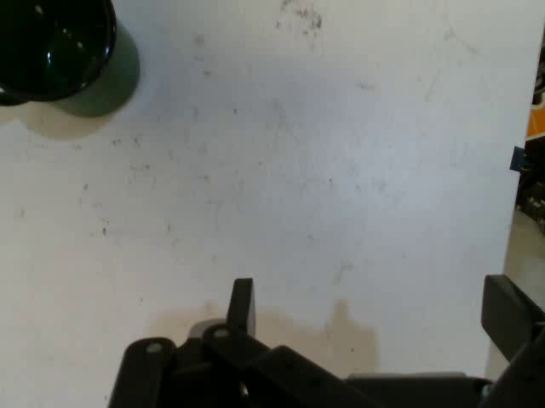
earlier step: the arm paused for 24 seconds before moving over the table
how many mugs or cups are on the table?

just one

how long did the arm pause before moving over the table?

24 seconds

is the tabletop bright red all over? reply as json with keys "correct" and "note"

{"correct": false, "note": "the tabletop is white with dark scuffs and marks, not red"}

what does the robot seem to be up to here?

maybe reaching for something on the table, but it's not clear

Quick one: depth of the green cup near <64, 53>? Report lengths in centimetres. Round it.

40

